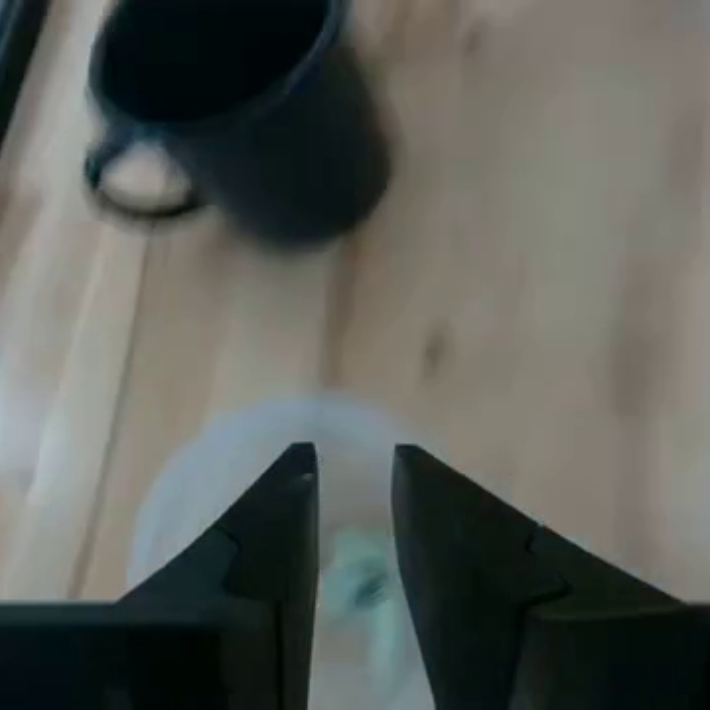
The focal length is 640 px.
In the end effector's own frame, reaching the black mug takes a move of 2 inches left, 3 inches up and 8 inches forward.
